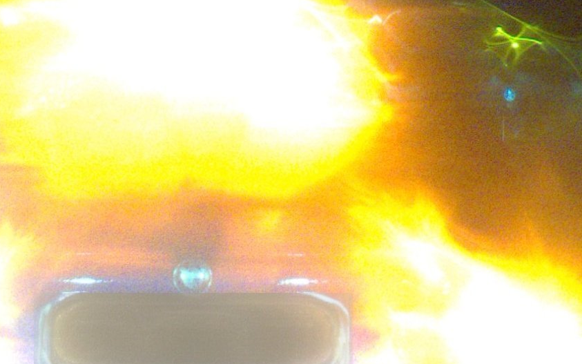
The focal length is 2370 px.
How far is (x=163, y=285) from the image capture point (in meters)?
5.28

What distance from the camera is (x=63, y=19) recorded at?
5.48 meters

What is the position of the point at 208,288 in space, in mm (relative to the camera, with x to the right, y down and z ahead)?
(-184, 235, 5268)

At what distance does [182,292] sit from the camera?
5279mm

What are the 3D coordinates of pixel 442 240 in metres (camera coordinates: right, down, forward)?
(0.34, 0.13, 5.30)

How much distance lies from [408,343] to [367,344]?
0.11 meters

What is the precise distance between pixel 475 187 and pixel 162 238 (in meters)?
0.71

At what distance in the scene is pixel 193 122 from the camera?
527 centimetres

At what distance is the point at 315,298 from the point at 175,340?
327mm

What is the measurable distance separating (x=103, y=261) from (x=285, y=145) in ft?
1.58

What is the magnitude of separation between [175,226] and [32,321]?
0.38m

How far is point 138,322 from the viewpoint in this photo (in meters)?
5.29

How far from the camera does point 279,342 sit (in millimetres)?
5241

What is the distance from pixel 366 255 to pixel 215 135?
43 centimetres

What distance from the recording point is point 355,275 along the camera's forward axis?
17.3 ft

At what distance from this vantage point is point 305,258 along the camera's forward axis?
5275 millimetres

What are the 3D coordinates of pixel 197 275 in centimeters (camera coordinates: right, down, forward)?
(-21, 21, 527)

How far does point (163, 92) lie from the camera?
536cm
